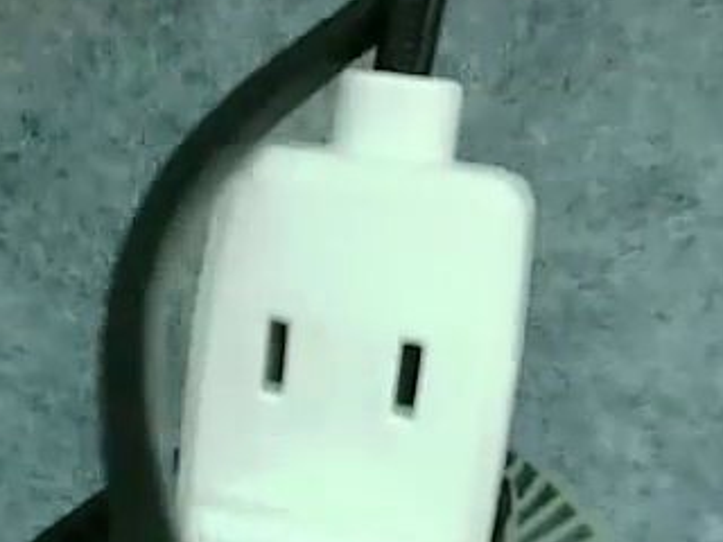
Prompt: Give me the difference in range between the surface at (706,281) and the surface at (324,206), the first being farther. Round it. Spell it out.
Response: Four centimetres

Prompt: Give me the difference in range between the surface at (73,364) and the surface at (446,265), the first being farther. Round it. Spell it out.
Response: Five centimetres

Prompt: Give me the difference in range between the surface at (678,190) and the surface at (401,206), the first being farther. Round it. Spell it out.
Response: Five centimetres

